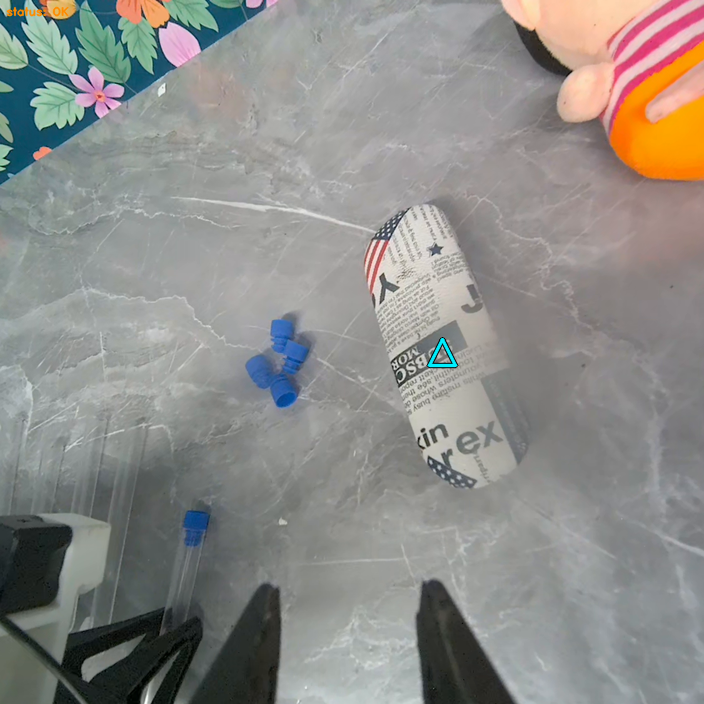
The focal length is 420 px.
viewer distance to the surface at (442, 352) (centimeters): 21.5
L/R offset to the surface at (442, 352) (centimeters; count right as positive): +5.3
